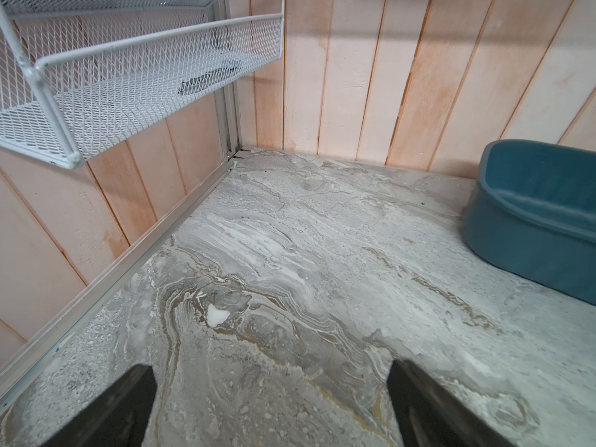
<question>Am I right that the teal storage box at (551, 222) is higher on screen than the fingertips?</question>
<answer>yes</answer>
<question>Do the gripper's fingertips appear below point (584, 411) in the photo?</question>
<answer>no</answer>
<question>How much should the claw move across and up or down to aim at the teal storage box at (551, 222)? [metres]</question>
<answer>0.222 metres right and 0.003 metres up</answer>
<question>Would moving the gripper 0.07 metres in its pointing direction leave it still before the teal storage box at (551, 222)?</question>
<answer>yes</answer>
